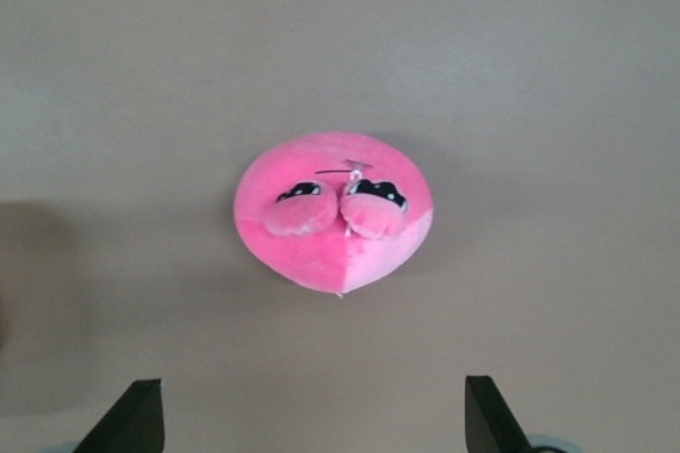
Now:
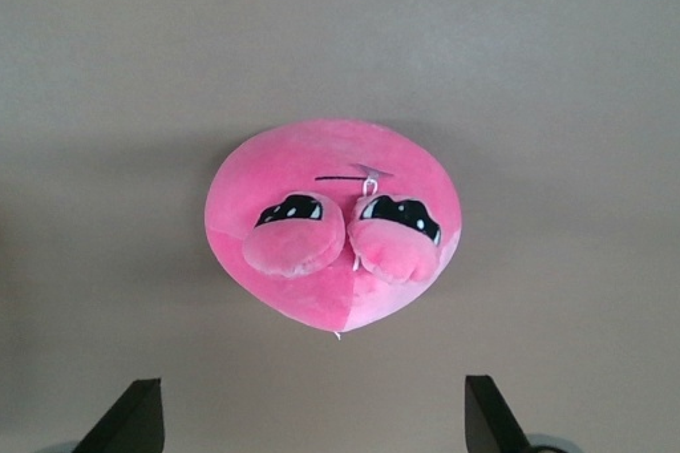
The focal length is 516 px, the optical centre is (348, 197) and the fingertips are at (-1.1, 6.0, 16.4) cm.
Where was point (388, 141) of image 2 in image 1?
[370, 145]
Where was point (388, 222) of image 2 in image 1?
[367, 195]
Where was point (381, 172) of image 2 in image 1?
[364, 164]
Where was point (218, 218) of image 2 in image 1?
[245, 209]
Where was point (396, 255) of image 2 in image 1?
[373, 216]
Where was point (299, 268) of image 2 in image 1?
[305, 226]
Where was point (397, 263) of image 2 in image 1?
[374, 222]
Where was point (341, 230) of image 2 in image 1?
[334, 202]
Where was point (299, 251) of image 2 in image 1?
[304, 215]
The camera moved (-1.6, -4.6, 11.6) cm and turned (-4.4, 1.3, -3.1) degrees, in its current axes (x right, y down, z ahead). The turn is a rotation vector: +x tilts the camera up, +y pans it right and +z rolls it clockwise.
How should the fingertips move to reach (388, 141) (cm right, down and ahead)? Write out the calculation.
In image 1: (370, 145)
Lens distortion: small
Corrected for the turn = (370, 145) rotated by (4.4, -1.3, 3.1) degrees = (362, 106)
Parallax in y = 106 - 141 = -35 px
Pixels from centre = 106 - 197 = -91 px
Depth = (focal length * move down - pixels from centre * move ahead) / parallax = (516 * (-4.6) - (-91) * 11.6) / (-35) = (-2373.6 - (-1055.6)) / (-35) = -1318 / (-35) = 37.7 cm
Right of the camera = (x - centre x) * depth / focal length = (388 - 348) * 37.7 / 516 = 2.9 cm
Down from the camera = (y - centre y) * depth / focal length = (141 - 197) * 37.7 / 516 = -4.1 cm
From the fingertips = (right, down, depth) - fingertips = (2.9, -4.1, 37.7) - (-1.1, 6.0, 16.4) = (4.0, -10.1, 21.3) cm
If I closed now, would that point be between the fingertips? no
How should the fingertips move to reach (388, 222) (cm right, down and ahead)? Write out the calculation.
In image 1: (367, 195)
Lens distortion: small
Corrected for the turn = (367, 195) rotated by (4.4, -1.3, 3.1) degrees = (356, 156)
Parallax in y = 156 - 222 = -66 px
Pixels from centre = 156 - 197 = -41 px
Depth = (focal length * move down - pixels from centre * move ahead) / parallax = (516 * (-4.6) - (-41) * 11.6) / (-66) = (-2373.6 - (-475.6)) / (-66) = -1898 / (-66) = 28.8 cm
Right of the camera = (x - centre x) * depth / focal length = (388 - 348) * 28.8 / 516 = 2.2 cm
Down from the camera = (y - centre y) * depth / focal length = (222 - 197) * 28.8 / 516 = 1.4 cm
From the fingertips = (right, down, depth) - fingertips = (2.2, 1.4, 28.8) - (-1.1, 6.0, 16.4) = (3.3, -4.6, 12.4) cm
If I closed now, would that point be between the fingertips? no
